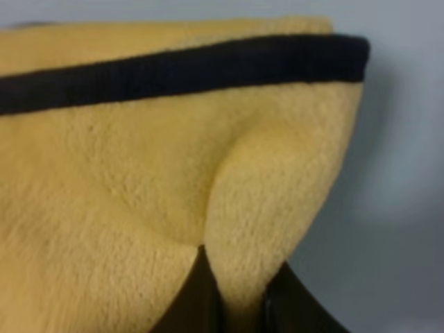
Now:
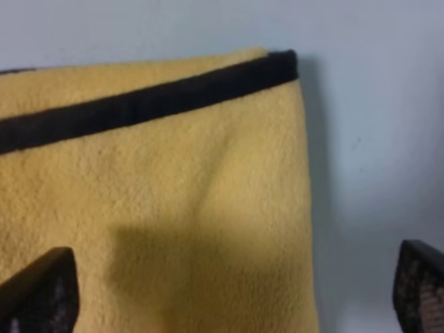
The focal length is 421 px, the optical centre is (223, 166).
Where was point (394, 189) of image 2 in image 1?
out of view
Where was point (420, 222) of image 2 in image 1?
out of view
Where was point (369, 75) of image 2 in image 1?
out of view
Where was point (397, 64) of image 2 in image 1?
out of view
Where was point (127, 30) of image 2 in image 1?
out of view
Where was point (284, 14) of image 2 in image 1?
out of view
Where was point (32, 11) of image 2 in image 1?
out of view
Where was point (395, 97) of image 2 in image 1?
out of view
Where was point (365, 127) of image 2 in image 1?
out of view
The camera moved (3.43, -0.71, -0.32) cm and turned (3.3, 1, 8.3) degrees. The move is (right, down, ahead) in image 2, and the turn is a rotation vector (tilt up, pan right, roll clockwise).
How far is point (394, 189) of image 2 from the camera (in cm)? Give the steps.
Same point in image 1: out of view, so can't triangulate
Depth ≈ 18.5 cm
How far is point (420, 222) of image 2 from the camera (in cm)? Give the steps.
Same point in image 1: out of view, so can't triangulate
Depth ≈ 18.9 cm
